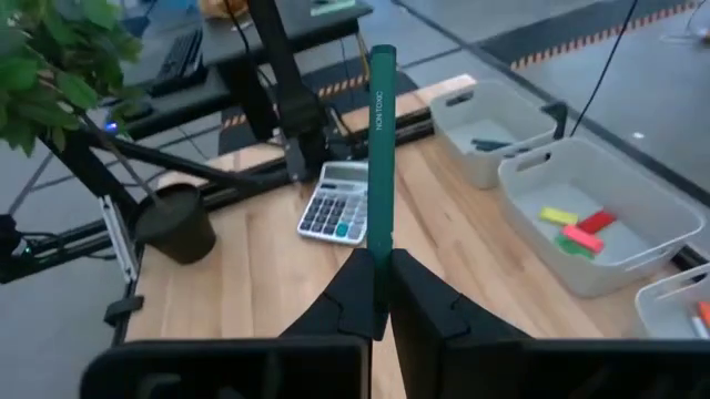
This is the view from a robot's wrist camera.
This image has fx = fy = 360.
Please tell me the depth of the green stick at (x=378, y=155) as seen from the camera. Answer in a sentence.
The green stick at (x=378, y=155) sits about 0.4 feet away.
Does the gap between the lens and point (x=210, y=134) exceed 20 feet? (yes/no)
No.
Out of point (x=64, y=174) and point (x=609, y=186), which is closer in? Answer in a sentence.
Point (x=609, y=186) is the nearer one.
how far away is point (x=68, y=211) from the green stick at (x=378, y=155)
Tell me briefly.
10.1 feet or so.
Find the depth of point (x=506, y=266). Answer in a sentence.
I'd estimate 1.6 feet.
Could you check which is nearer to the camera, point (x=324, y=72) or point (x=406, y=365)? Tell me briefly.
Going with point (x=406, y=365).
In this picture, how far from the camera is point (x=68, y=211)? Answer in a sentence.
It's about 8.1 feet away.
